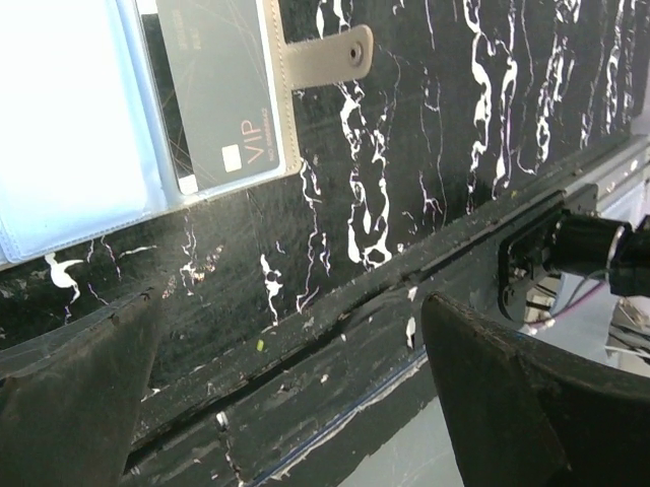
1. Which of pixel 494,221 and pixel 276,156 is the camera farther from?
pixel 494,221
2. camera to pixel 388,430 longer than camera to pixel 533,183?
No
3. Say whether pixel 438,211 sits closer to the lens than pixel 579,292 does.
Yes
4. What is the depth value of pixel 335,296, in centimetres? Just the number.
28.3
